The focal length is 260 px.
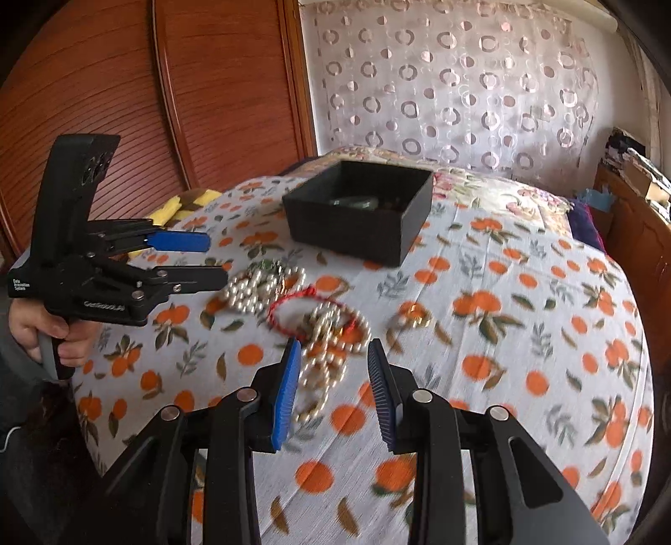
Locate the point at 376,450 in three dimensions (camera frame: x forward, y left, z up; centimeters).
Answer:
(12.4, -2.4, -9.5)

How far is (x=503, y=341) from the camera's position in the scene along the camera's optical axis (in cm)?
16.2

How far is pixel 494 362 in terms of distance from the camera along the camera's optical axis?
0.495 feet

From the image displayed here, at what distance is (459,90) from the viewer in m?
1.326

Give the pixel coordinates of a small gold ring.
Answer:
(413,312)

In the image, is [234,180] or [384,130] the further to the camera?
[384,130]

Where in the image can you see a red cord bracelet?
(302, 312)

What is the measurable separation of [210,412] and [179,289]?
10.1cm

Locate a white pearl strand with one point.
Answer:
(256, 289)

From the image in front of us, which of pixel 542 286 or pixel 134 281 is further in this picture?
pixel 542 286

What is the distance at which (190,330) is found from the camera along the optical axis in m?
0.205

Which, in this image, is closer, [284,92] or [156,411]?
[156,411]

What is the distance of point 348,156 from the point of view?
4.181 ft

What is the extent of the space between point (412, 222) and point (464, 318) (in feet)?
0.332

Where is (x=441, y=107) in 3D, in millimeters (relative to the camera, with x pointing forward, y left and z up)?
(1496, -806, 1317)

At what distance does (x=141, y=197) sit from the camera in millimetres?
679

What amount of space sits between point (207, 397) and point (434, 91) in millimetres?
2144

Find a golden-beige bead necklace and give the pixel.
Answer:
(331,356)

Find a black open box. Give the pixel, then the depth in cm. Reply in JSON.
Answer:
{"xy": [360, 218], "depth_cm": 21.6}

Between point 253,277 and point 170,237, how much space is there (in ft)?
0.280

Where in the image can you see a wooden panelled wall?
(125, 105)

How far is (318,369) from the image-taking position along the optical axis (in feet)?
0.542

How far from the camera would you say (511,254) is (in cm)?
22.9
